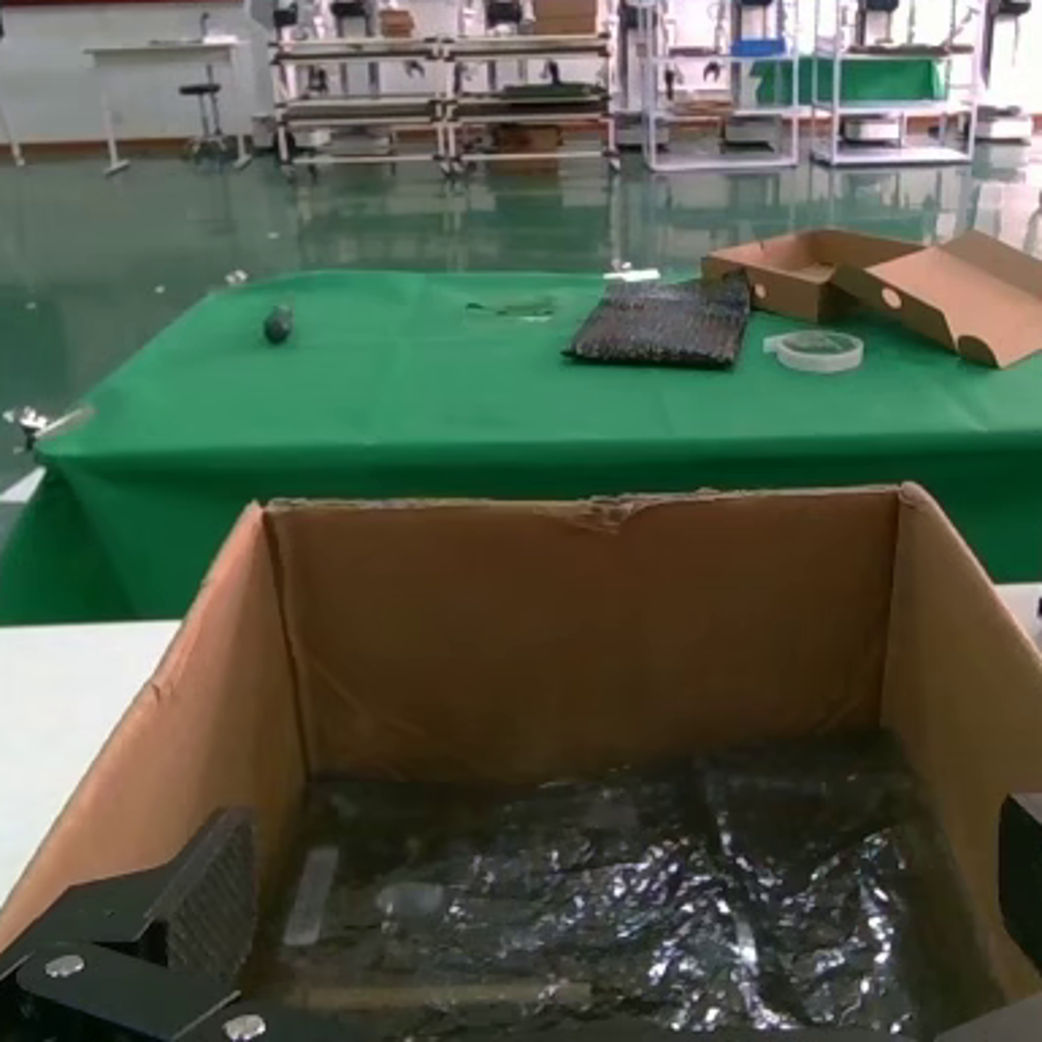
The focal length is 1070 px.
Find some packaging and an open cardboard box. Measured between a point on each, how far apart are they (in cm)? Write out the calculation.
Packaging: pixel (653, 894), depth: about 35.5 cm
Open cardboard box: pixel (924, 285), depth: about 115.7 cm
Difference in the image plane: about 44.3 cm
Depth difference = 115.7 - 35.5 = 80.2 cm
Total distance = sqrt(difference in the image plane^2 + depth difference^2) = sqrt(44.3^2 + 80.2^2) = 91.6 cm
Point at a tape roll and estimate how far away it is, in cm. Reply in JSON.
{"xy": [816, 353], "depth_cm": 109.9}
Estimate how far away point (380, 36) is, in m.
6.848
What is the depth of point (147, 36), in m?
7.358
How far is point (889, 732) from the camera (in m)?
0.404
